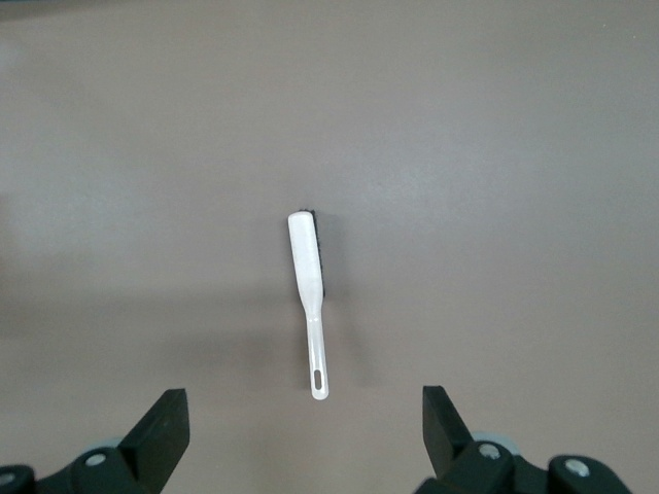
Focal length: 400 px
Query: Say whether the arm needs to shift left or right to align with the brush at (303, 232). Answer in a sentence.
Result: In the photo, the brush at (303, 232) is found to the left of the gripper.
Query: How far should I advance the hand so its fingertips are level with the brush at (303, 232)? Answer in a sentence.
Result: The along-axis distance from the fingertips to the brush at (303, 232) works out to 44.3 cm.
